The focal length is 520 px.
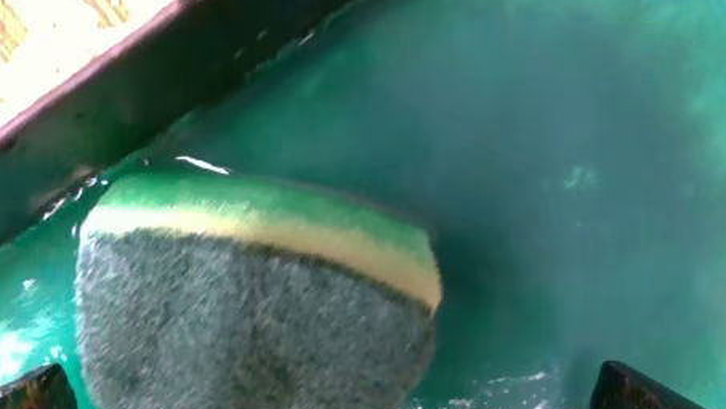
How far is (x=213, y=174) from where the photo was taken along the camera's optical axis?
9.3 cm

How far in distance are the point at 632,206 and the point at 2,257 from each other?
122mm

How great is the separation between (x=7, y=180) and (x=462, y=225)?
8.3 cm

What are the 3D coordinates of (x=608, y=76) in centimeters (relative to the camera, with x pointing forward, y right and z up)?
(9.9, 4.5, 2.4)

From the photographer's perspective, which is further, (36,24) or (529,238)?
(529,238)

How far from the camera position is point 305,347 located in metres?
0.08

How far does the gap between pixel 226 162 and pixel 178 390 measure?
0.04 metres

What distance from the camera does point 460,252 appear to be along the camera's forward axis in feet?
0.34

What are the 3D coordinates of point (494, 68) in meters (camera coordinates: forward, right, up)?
(0.096, 0.024, 0.025)

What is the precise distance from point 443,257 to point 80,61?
0.07m

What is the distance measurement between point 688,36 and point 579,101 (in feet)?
0.07

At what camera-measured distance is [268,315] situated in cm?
7.7

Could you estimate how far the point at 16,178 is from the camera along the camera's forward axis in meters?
0.09

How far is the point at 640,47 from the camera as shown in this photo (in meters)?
0.10

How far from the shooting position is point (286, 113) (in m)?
0.09

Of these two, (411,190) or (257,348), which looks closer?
(257,348)

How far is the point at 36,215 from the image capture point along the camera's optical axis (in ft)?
0.30

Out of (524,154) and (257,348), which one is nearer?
(257,348)

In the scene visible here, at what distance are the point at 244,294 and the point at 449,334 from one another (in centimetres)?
4.9

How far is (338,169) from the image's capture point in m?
0.10

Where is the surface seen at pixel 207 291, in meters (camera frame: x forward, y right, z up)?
(0.076, -0.023, -0.013)
